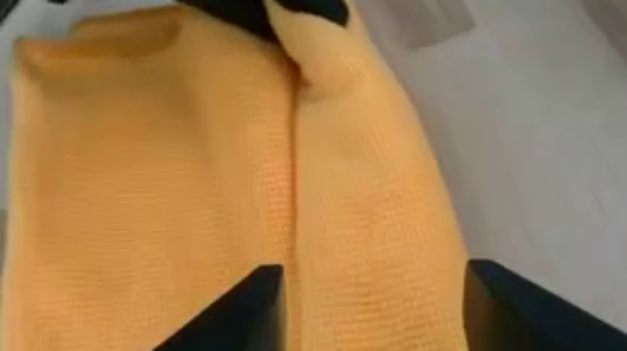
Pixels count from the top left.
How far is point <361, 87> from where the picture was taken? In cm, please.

18.8 cm

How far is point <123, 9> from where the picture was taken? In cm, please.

25.0 cm

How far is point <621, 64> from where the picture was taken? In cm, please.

20.4 cm

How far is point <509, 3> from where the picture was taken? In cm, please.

22.3 cm

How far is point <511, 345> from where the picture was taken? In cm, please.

8.5 cm

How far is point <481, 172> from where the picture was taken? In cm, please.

19.7 cm

